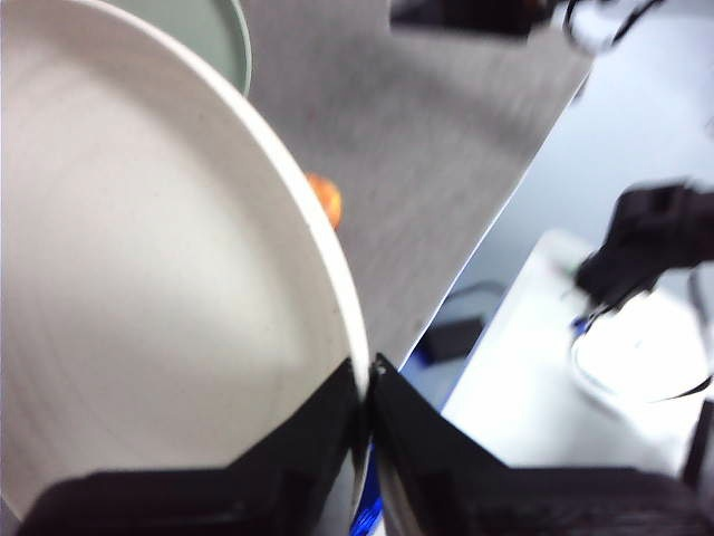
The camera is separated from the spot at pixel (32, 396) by nineteen centimetres.
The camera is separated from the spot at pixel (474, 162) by sixty-one centimetres.
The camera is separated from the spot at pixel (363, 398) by twelve centimetres.
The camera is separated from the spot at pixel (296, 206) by twelve centimetres.
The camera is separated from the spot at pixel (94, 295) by seventeen centimetres.
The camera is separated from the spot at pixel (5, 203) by seventeen centimetres.
